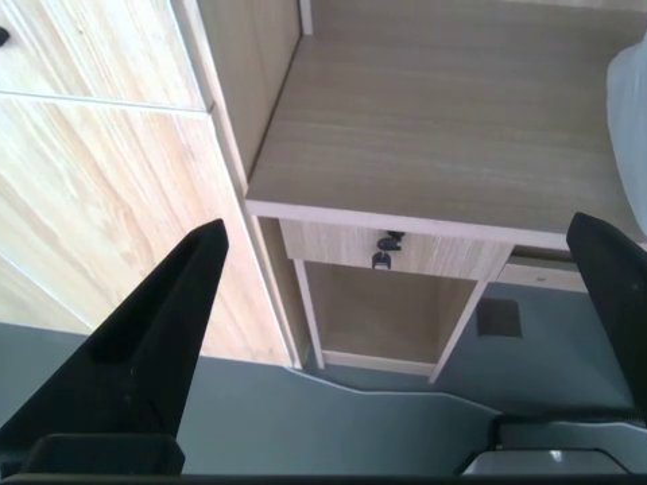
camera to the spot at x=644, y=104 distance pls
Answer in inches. 17.9
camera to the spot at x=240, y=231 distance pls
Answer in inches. 22.8
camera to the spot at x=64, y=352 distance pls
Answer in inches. 46.7
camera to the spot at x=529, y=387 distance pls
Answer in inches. 41.8
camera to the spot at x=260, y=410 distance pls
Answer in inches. 42.2
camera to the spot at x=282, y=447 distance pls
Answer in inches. 40.2
